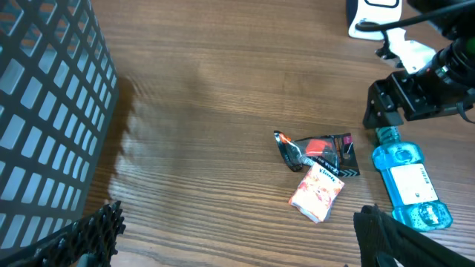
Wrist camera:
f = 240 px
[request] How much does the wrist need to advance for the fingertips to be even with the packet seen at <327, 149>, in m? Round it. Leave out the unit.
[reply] 0.26
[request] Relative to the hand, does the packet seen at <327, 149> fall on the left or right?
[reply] right
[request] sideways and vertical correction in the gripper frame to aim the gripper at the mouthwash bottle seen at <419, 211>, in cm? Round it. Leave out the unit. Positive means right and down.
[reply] 25, 17
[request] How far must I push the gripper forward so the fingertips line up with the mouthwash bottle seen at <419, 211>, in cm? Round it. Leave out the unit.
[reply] 18
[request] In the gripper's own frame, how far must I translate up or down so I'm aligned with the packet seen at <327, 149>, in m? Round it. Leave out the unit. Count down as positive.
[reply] 0.12
